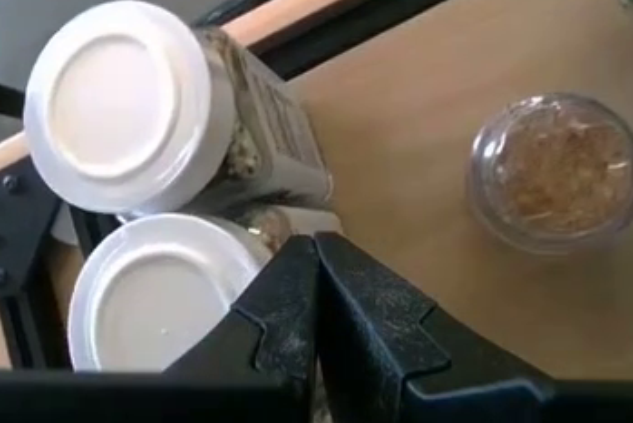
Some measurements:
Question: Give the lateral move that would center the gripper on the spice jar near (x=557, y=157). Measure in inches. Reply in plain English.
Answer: In the left-right direction, the spice jar near (x=557, y=157) is displaced from the claw by 2.4 in to the right.

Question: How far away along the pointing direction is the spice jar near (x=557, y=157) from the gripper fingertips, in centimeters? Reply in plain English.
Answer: Along the gripper's pointing direction, the spice jar near (x=557, y=157) lies ahead of the fingertips by 3.1 cm.

